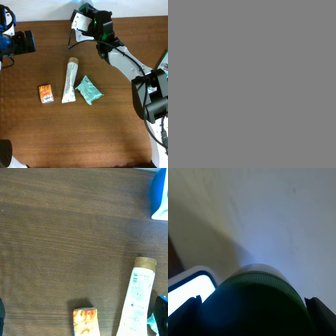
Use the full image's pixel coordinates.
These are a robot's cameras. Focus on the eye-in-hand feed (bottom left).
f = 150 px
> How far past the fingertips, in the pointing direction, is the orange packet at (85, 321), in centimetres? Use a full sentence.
Projected onto the approach axis, the distance from the fingertips to the orange packet at (85, 321) comes to 15.8 cm.
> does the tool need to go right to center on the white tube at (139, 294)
Yes.
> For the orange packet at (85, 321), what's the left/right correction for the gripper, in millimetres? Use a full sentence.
The left-right offset of the orange packet at (85, 321) with respect to the end effector is 12 mm to the right.
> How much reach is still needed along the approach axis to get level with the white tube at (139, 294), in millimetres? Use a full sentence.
The forward offset of the white tube at (139, 294) from the gripper's fingertips along the gripper's axis is 193 mm.
